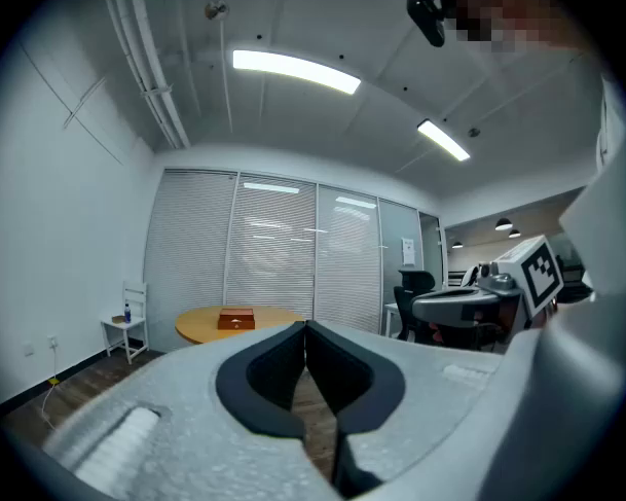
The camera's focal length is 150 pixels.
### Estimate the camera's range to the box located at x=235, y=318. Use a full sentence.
The camera sees the box located at x=235, y=318 at a depth of 99.3 centimeters.

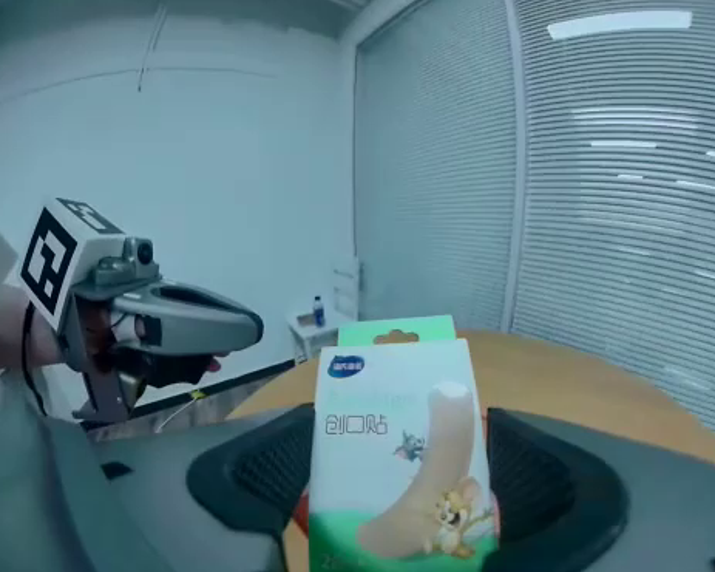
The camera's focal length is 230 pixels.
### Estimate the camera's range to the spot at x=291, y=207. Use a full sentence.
The camera sees the spot at x=291, y=207 at a depth of 160.4 centimeters.

